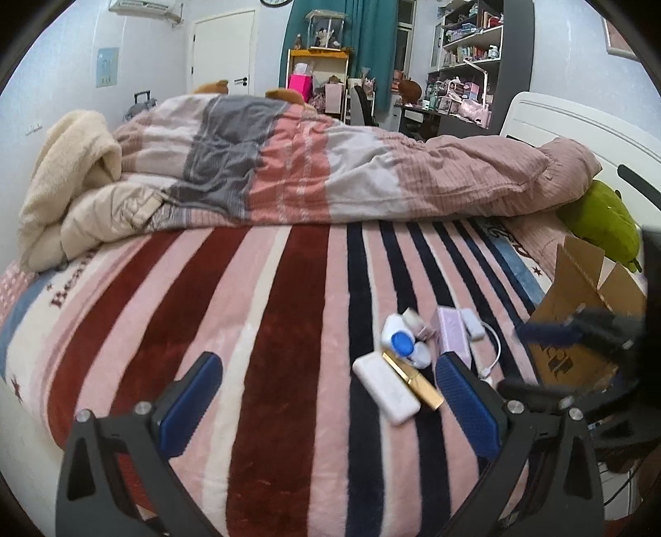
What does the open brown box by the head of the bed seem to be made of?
It seems to be made of cardboard.

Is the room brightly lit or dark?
Fairly brightly lit.

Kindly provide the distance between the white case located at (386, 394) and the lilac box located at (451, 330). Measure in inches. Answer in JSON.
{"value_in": 4.7}

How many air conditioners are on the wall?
Just one.

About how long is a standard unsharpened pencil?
A standard unsharpened pencil is about 19 centimetres long.

